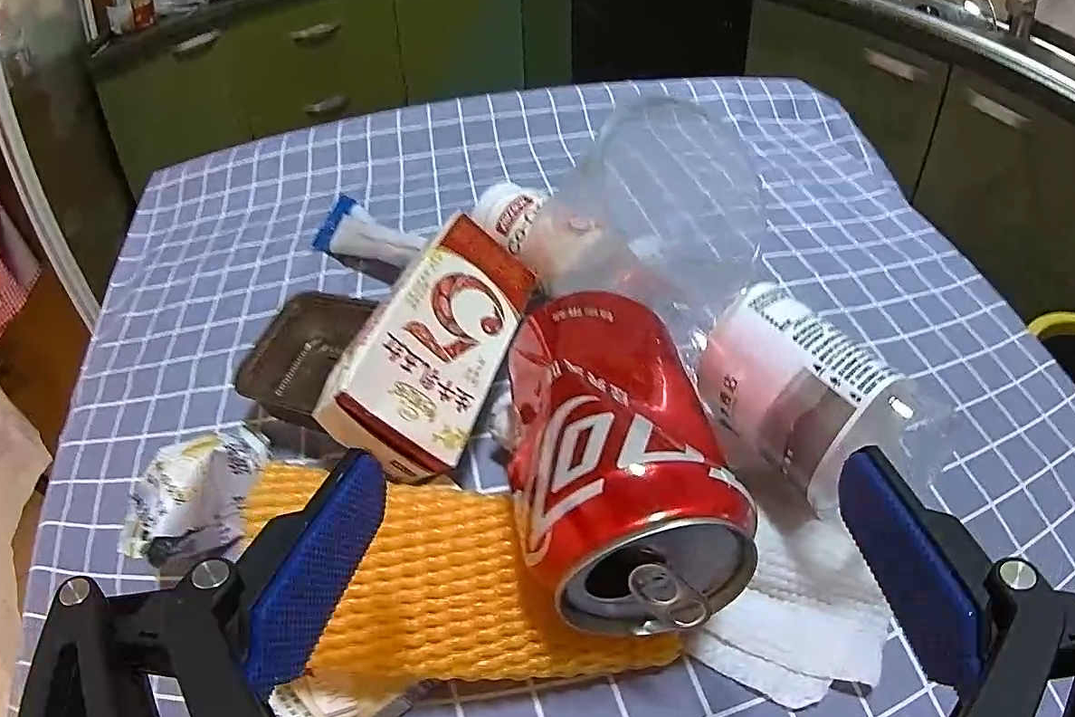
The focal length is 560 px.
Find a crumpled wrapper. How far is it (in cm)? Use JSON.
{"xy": [192, 494], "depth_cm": 15.8}
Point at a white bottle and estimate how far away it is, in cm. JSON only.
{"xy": [790, 387], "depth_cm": 17.7}
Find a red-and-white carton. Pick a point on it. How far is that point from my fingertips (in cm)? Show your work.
Where the fingertips would meet: at (602, 446), depth: about 13.1 cm
Red-and-white carton: at (427, 359), depth: about 20.6 cm
Forward = object depth - fingertip depth = 20.6 - 13.1 = 7.5 cm
Right of the fingertips: about -6.7 cm
Down from the fingertips: about -1.2 cm
Distance = sqrt(forward^2 + right^2 + down^2) = sqrt(7.5^2 + (-6.7)^2 + (-1.2)^2) = 10.1 cm
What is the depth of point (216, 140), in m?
1.182
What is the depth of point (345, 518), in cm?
9.1
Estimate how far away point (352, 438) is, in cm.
18.8
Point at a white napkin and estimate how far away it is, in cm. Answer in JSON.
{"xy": [800, 629], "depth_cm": 16.6}
